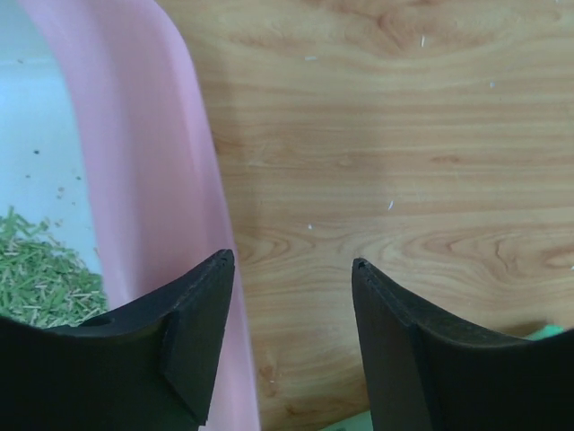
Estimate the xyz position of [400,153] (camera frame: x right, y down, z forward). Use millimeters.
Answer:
(82, -49, 267)

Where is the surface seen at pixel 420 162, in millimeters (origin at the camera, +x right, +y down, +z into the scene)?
(98, -43, 268)

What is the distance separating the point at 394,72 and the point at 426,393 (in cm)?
25.3

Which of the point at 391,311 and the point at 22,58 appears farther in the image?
the point at 22,58

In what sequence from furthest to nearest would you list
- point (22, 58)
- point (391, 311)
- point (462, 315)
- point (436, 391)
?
point (462, 315), point (22, 58), point (391, 311), point (436, 391)

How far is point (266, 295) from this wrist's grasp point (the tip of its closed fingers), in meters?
0.118

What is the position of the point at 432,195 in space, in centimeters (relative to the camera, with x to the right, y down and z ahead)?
(10.8, -1.8, 27.0)

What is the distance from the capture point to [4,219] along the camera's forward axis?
9.30 inches

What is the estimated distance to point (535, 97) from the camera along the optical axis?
0.905 ft

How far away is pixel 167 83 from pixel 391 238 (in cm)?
18.9

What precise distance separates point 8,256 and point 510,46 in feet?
1.317

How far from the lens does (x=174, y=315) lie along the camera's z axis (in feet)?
0.266

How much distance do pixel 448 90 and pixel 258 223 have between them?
0.179 meters

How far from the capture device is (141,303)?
8.8cm

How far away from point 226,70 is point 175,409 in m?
0.231

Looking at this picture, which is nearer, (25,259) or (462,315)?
(25,259)

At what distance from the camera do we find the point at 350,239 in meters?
0.265

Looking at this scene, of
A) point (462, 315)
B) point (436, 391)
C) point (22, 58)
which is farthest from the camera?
point (462, 315)

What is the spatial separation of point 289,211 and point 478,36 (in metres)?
0.202

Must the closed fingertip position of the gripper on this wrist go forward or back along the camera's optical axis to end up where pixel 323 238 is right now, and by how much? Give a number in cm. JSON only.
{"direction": "forward", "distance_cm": 11.3}

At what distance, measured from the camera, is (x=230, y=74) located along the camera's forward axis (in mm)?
254

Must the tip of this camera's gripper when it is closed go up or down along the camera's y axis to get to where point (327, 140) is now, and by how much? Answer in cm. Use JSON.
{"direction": "up", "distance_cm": 7.7}

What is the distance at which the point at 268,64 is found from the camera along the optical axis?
0.841 feet

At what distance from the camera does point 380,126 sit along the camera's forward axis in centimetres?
26.5

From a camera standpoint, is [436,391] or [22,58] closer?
[436,391]

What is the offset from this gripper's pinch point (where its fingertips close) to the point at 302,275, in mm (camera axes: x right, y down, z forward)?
(8, 24, 112)

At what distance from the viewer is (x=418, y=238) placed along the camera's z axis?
26.9 cm
